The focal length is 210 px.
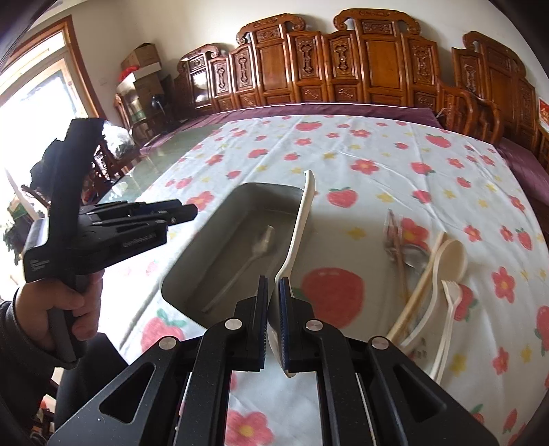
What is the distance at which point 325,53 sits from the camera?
0.894 meters

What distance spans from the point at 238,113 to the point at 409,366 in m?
1.532

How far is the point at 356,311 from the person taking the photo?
20.4 centimetres

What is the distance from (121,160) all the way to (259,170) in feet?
5.377

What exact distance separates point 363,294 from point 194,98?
6.445 ft

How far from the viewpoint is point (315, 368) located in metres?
0.066

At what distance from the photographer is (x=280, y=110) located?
1088 millimetres

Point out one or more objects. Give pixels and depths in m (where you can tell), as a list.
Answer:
- tablecloth (377, 154): 0.392 m
- white fork (450, 309)
- metal spoon (247, 262): 0.282 m
- steel tray (192, 274): 0.265 m
- beige spoon (443, 261): 0.185 m
- white plastic spoon (299, 226)

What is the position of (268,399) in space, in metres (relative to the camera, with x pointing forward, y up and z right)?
(0.161, -0.166, -0.005)

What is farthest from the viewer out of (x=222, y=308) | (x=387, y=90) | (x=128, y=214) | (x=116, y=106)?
(x=116, y=106)

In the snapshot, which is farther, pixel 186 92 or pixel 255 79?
pixel 186 92

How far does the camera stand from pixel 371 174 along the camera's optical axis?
0.351 m

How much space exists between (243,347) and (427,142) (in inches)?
22.91

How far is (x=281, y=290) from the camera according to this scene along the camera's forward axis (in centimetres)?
10.6

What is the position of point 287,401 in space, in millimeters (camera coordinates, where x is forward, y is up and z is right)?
(156, -165, 13)

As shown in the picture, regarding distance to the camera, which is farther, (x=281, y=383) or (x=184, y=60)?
(x=184, y=60)

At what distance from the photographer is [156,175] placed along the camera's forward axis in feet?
1.976

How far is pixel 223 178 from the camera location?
1.493ft
